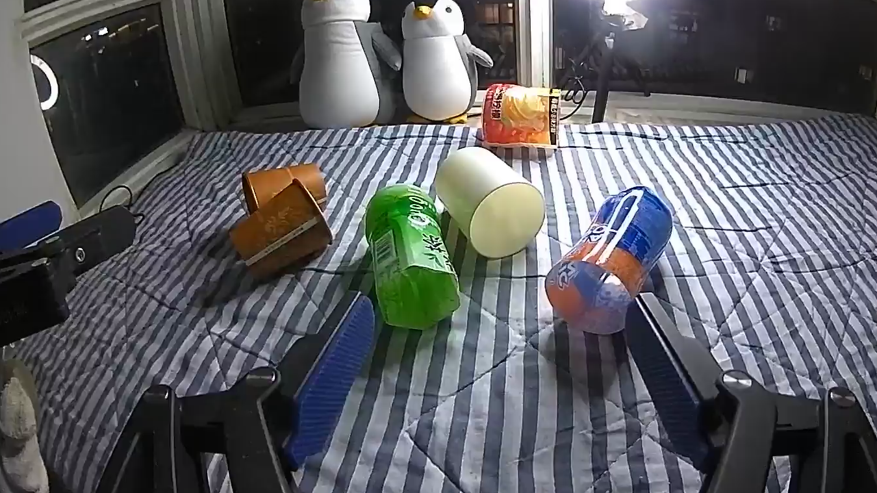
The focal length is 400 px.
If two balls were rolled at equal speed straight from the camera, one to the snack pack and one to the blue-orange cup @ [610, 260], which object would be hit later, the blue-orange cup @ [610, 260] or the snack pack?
the snack pack
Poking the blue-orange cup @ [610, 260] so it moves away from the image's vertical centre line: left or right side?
left
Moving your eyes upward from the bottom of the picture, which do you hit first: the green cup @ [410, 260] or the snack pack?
the green cup
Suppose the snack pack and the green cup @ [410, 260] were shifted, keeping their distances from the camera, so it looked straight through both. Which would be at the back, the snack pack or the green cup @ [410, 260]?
the snack pack
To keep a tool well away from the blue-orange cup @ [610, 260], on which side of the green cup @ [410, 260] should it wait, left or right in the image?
left
